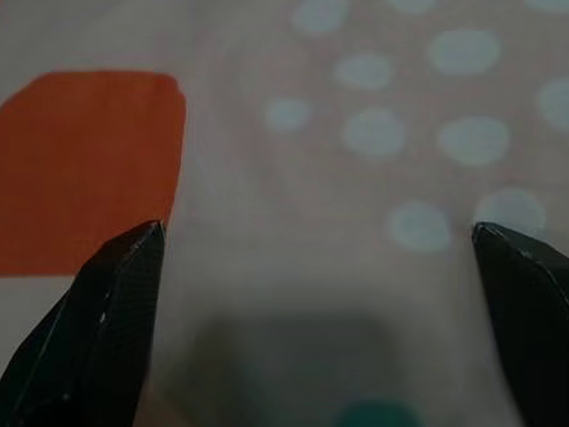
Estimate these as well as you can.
Input: Guess how far the surface at [316, 390] is from the lens. In cm, please. Digits only.
Output: 10.1
Input: What is the distance between the camera and the surface at [404, 339] in cm? Digits only.
Output: 9.9
Input: Report the depth value at the surface at [524, 343]. In cm, please. Digits only.
Output: 8.9
Input: Estimate depth: the surface at [203, 346]. In cm, please. Digits only.
Output: 10.2
Input: Estimate the real-world distance between the surface at [404, 339] and the surface at [203, 346]. In cm, please. Digits only.
Output: 3.8
Input: Straight-line distance, the surface at [172, 316] to the surface at [316, 390] in cm? Digits only.
Output: 3.1
Input: Distance of the surface at [447, 386] from the lens in cm? Digits only.
Output: 9.8
